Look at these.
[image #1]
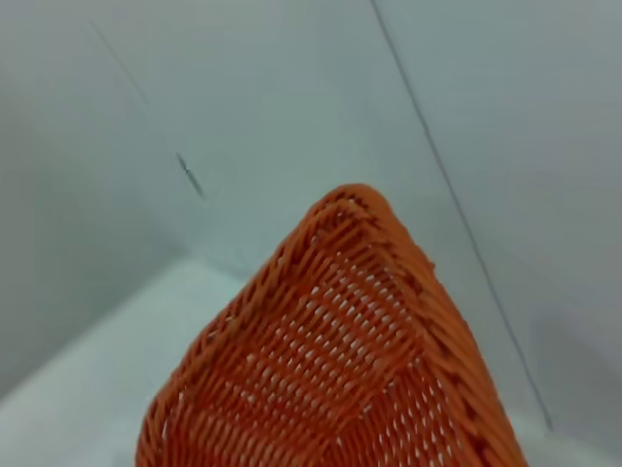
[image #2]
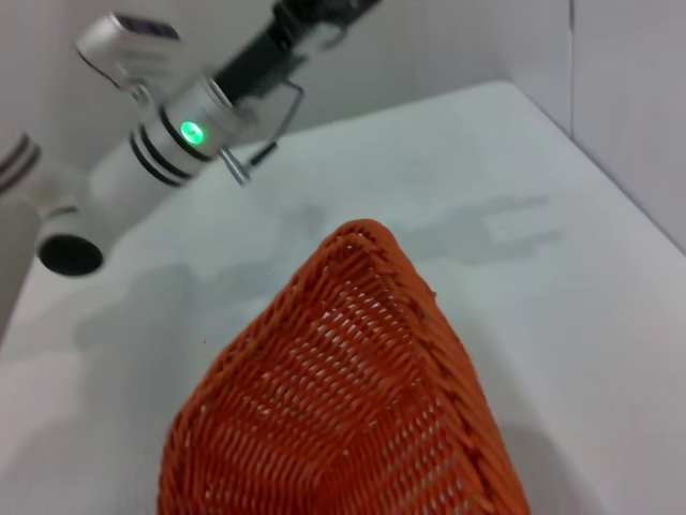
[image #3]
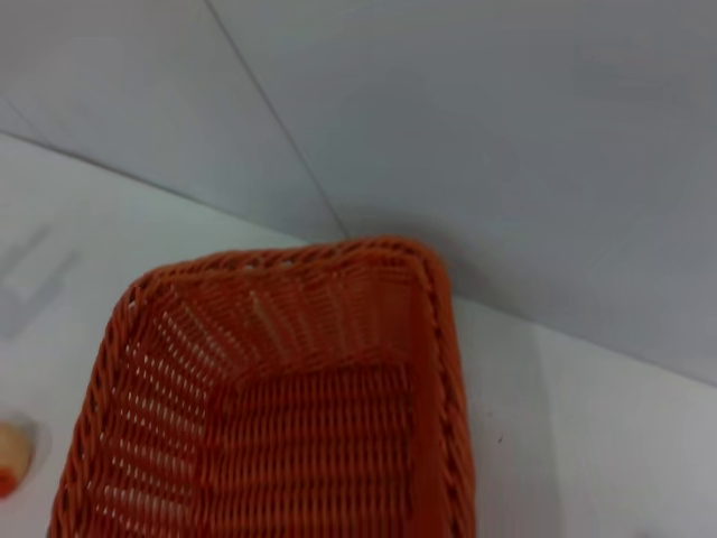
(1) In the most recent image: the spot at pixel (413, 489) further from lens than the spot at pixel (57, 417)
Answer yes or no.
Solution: No
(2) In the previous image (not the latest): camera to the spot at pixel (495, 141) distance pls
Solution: 704 millimeters
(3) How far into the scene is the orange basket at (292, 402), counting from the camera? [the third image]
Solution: 417 millimeters
